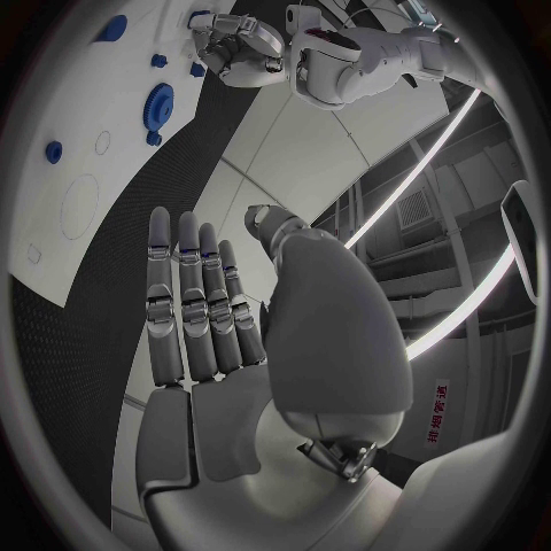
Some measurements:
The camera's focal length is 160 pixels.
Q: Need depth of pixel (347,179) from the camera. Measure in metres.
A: 1.47 metres.
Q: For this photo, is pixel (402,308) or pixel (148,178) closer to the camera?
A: Pixel (148,178).
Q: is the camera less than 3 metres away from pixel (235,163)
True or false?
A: True.
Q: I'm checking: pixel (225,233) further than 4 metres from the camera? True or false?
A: False.
